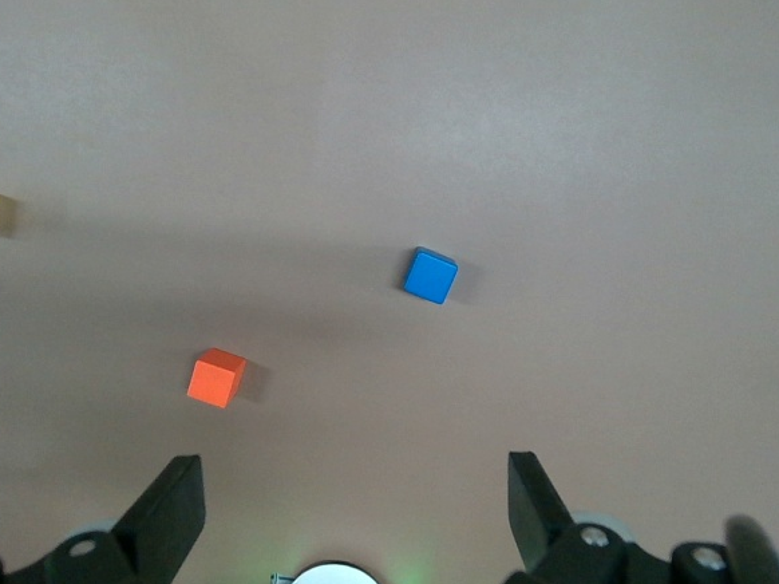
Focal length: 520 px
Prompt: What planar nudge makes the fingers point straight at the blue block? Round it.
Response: right 0.06 metres; up 0.01 metres

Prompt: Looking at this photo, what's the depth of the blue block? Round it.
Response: 0.60 metres

